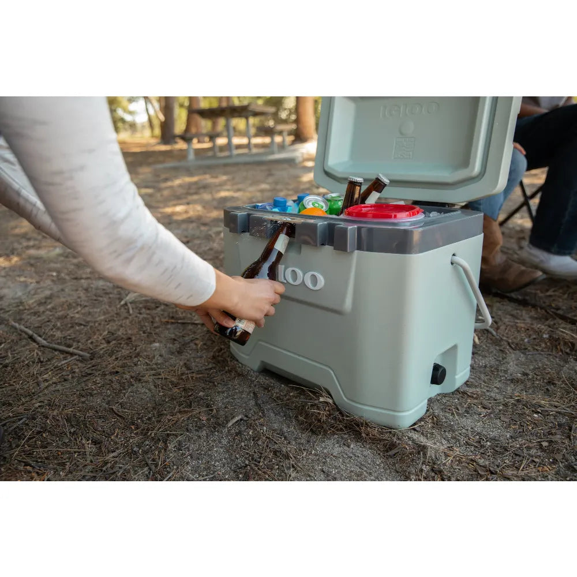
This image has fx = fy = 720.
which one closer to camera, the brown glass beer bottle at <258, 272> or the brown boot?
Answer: The brown glass beer bottle
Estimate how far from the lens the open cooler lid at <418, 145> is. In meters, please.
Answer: About 1.57 m
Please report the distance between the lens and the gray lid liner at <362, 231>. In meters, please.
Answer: About 1.19 m
